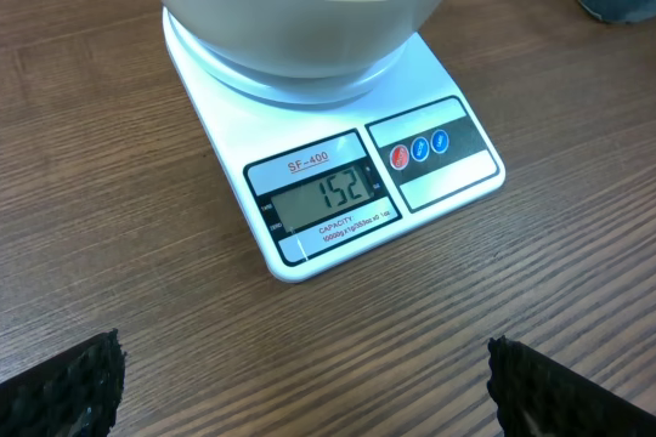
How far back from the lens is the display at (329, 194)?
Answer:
20.1 cm
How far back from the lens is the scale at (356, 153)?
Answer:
21.1 cm
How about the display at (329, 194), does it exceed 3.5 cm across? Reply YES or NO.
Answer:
NO
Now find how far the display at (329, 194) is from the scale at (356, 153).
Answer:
2.9 cm
